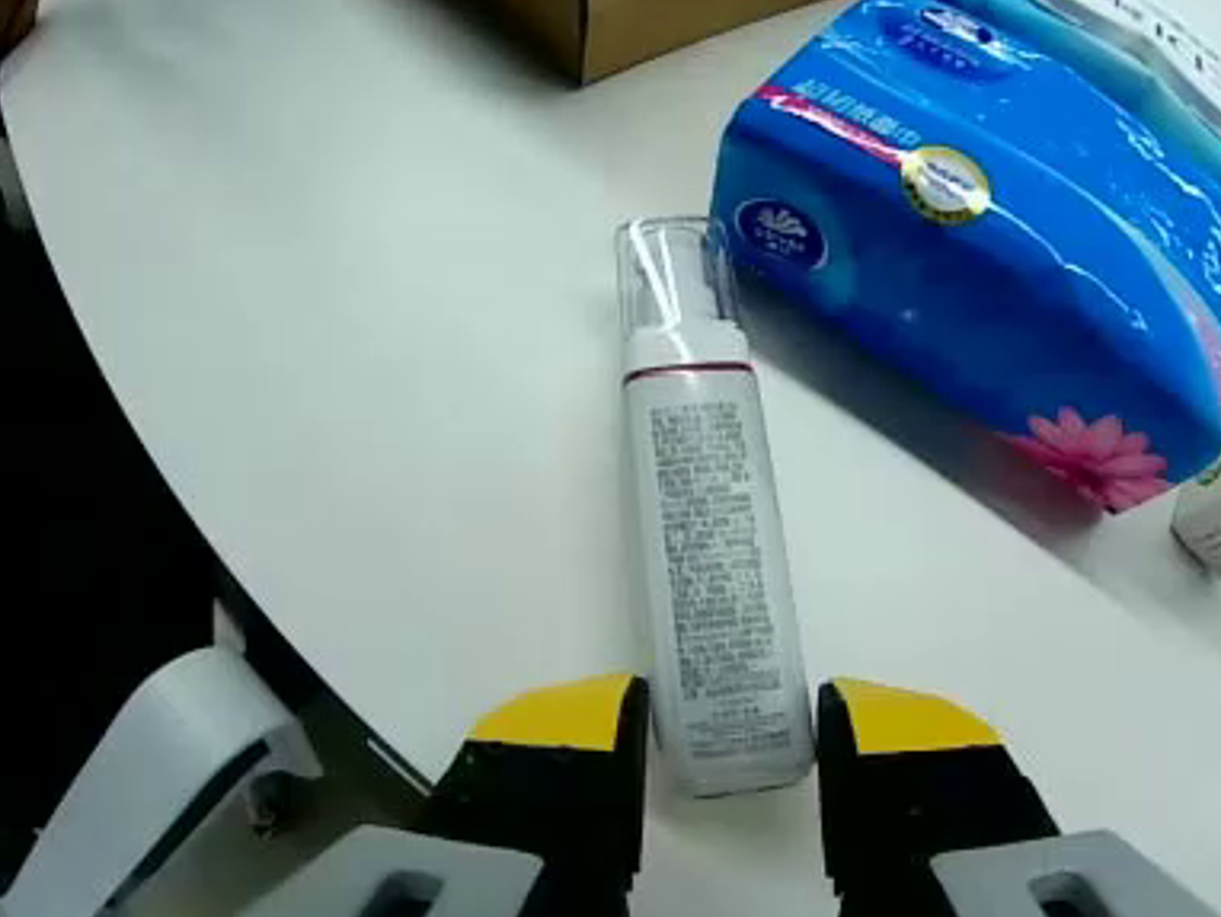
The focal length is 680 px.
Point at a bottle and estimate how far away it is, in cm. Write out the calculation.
Pixel: (701, 487)
Edges: (630, 514), (776, 495)
Size in the image = √((776 − 630)² + (514 − 495)²) = 147 px
True size ≈ 2.8 cm
Depth = focal length × true size ÷ size in the image = 680 × 2.8 ÷ 147 = 13.0 cm
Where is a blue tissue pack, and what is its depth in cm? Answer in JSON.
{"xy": [928, 177], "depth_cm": 12.9}
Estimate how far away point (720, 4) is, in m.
0.22
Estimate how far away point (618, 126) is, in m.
0.20
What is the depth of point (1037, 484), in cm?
16.4
